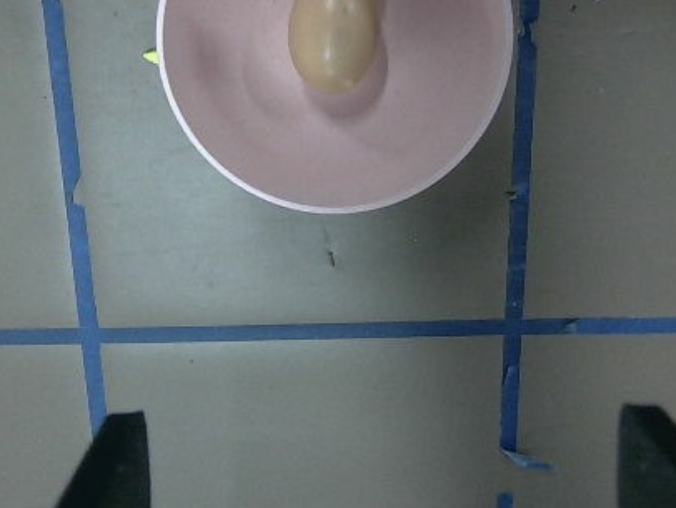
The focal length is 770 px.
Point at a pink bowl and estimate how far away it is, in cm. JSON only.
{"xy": [363, 149], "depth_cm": 38.0}
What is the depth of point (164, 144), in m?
0.405
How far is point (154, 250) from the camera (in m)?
0.422
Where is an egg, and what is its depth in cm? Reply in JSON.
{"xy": [333, 32], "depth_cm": 35.0}
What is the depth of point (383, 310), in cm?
43.3
